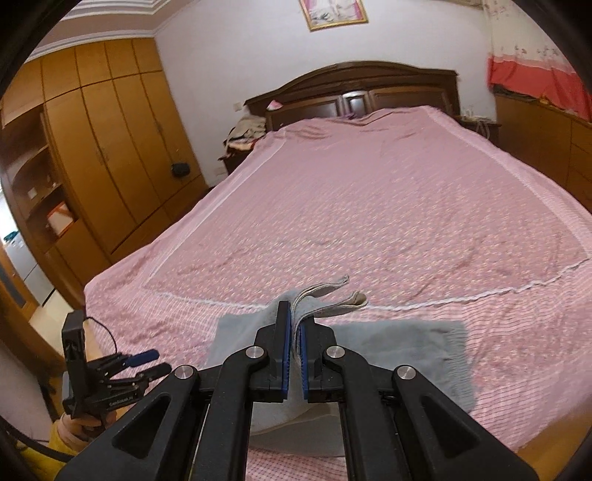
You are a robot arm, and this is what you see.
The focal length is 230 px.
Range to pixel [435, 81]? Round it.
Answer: 1.36 m.
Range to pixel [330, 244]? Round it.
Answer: 0.48 m.
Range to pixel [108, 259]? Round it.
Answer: 1.42 m.
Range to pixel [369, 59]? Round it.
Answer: 1.46 m.
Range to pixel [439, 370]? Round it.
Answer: 0.20 m.
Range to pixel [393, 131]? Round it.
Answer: 1.17 m.
